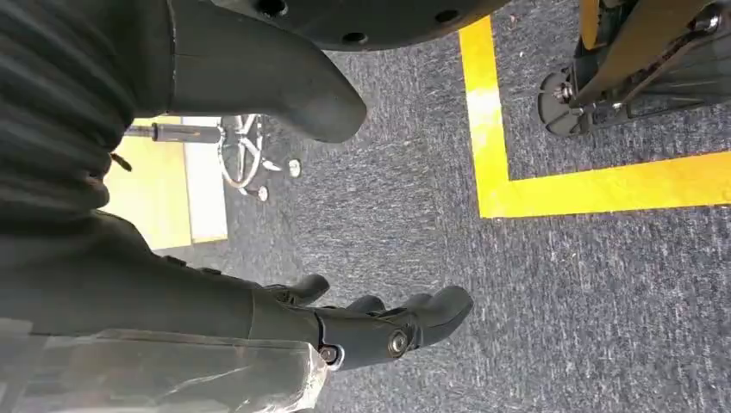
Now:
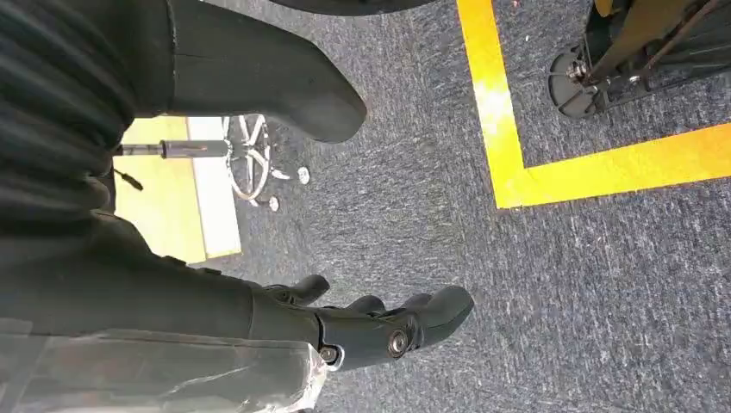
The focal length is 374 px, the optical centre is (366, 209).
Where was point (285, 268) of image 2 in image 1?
[270, 259]
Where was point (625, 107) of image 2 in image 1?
[608, 131]
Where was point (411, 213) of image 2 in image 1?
[397, 215]
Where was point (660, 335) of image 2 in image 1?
[622, 350]
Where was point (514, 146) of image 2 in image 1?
[500, 158]
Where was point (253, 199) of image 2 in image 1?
[243, 187]
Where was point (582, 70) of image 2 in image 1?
[569, 92]
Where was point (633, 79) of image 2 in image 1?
[616, 106]
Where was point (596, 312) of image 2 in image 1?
[565, 325]
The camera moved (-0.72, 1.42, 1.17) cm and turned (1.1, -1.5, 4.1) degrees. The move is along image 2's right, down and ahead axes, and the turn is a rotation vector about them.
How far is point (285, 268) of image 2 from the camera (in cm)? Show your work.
In image 1: (270, 259)
Lens distortion: small
Corrected for the turn = (270, 259) rotated by (-1.1, 1.5, -4.1) degrees = (284, 272)
Shift in y = 272 - 268 = 4 px, too small to triangulate
Depth ~ 119.9 cm
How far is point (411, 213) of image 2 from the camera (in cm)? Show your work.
In image 1: (397, 215)
Lens distortion: small
Corrected for the turn = (397, 215) rotated by (-1.1, 1.5, -4.1) degrees = (407, 220)
Shift in y = 220 - 213 = 7 px, too small to triangulate
Depth ~ 81.3 cm
